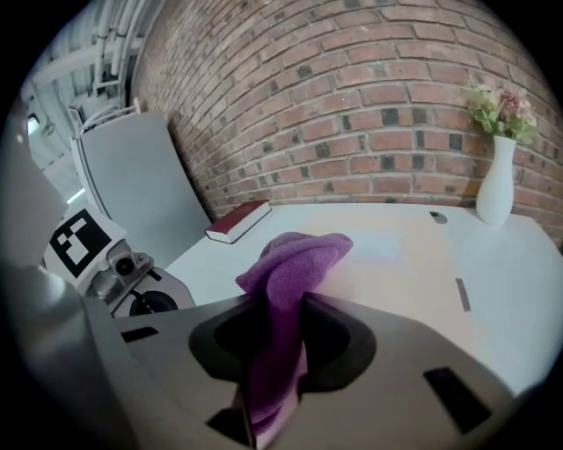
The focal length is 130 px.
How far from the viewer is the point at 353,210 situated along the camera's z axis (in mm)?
355

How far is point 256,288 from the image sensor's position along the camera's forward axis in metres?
0.100

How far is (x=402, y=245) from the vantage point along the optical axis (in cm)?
20.4

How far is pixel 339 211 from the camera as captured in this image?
375 millimetres

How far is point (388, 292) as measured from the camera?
0.501 ft

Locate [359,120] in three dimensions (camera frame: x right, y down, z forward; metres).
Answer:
(0.198, -0.275, 0.261)

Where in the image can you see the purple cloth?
(295,263)

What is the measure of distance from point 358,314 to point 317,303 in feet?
0.092

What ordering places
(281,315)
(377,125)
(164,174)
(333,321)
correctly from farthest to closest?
(164,174) → (377,125) → (281,315) → (333,321)

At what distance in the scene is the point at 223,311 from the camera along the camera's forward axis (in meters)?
0.066

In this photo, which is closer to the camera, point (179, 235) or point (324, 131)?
point (324, 131)

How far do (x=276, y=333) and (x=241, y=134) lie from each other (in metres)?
0.604

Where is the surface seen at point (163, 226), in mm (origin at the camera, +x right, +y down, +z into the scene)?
(-694, -2, 619)

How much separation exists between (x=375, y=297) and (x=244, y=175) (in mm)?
615

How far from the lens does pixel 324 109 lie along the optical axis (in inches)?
11.23

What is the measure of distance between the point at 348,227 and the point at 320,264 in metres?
0.239

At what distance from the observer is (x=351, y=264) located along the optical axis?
21.6 centimetres

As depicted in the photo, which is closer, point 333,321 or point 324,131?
point 333,321
